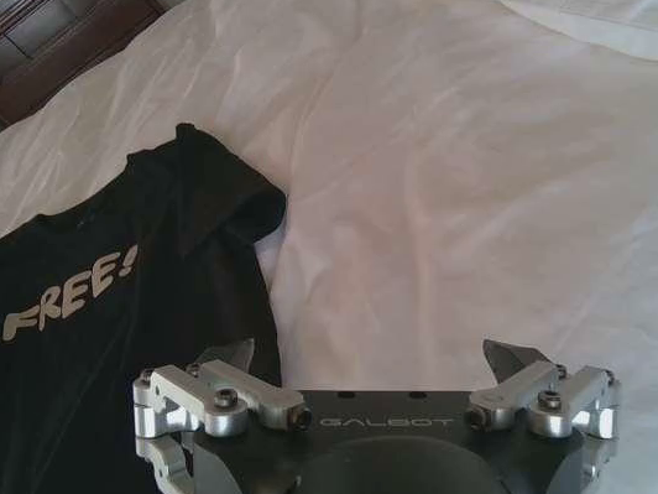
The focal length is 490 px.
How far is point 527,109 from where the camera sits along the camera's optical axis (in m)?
0.334

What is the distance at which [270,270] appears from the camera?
38.3 centimetres

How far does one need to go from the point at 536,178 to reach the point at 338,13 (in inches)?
18.92

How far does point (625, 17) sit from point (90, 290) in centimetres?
52.6

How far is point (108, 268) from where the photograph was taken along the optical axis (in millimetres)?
527

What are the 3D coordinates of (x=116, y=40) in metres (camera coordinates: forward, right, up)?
(2.779, -1.214, 1.186)

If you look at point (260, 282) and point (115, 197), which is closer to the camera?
point (260, 282)

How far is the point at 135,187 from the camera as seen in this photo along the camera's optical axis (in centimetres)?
62.6

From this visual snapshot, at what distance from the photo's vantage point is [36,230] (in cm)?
67.3

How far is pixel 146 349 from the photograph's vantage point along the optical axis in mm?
399

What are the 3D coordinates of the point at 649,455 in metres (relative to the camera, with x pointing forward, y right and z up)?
(0.187, 0.127, -0.082)

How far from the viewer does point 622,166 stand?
263 millimetres

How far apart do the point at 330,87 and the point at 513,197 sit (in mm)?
273

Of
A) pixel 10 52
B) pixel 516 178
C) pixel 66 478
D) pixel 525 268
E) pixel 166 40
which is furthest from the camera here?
pixel 10 52

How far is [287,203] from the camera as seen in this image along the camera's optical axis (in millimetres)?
421

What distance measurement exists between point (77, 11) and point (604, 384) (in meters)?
3.193

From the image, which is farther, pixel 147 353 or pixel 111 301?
pixel 111 301

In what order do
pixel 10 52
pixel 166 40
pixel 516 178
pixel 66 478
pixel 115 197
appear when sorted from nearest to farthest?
1. pixel 516 178
2. pixel 66 478
3. pixel 115 197
4. pixel 166 40
5. pixel 10 52

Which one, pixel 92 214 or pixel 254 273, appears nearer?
pixel 254 273

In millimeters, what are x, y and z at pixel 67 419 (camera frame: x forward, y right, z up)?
(400, -212, -139)

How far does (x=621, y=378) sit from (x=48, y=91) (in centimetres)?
329.0

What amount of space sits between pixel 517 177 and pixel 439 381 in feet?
0.455

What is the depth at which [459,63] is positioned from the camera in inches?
16.14
